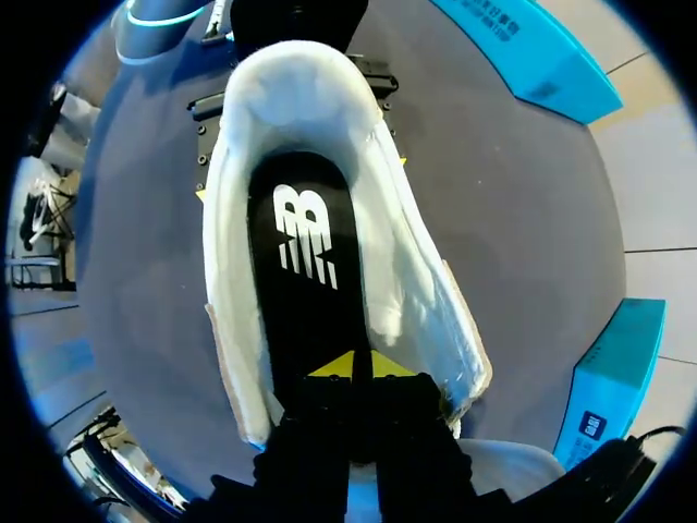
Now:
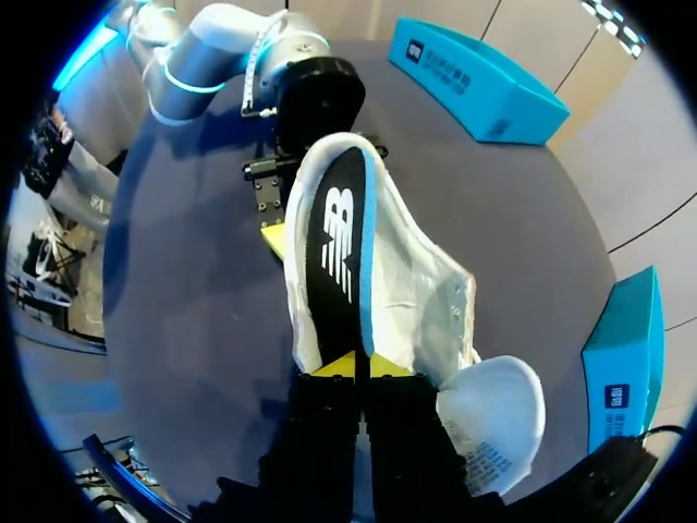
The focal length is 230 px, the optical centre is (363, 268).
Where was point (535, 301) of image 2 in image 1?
[541, 304]
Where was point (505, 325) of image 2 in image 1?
[503, 328]
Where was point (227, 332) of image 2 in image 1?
[179, 305]
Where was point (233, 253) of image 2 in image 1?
[187, 209]
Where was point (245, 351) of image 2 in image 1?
[198, 327]
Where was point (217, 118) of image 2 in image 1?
[198, 45]
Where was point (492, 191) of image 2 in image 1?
[524, 160]
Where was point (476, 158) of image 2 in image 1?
[511, 117]
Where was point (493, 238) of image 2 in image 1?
[515, 219]
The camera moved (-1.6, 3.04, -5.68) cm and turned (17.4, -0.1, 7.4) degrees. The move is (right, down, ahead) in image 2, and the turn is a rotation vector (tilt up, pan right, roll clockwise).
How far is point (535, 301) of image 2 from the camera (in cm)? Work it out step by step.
In image 1: (541, 304)
Lens distortion: too large to triangulate
Depth by eye: about 24.2 cm
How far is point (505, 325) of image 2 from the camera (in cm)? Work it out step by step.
In image 1: (503, 328)
Lens distortion: too large to triangulate
Depth by eye: about 22.5 cm
